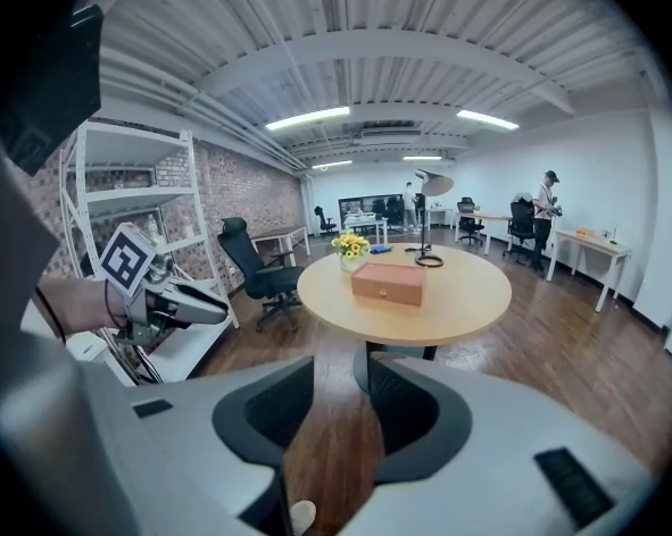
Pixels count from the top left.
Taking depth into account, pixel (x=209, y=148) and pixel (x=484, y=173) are 573 cm apart.
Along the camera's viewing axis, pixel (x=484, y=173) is 314 cm out.
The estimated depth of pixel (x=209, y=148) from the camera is 188 cm.
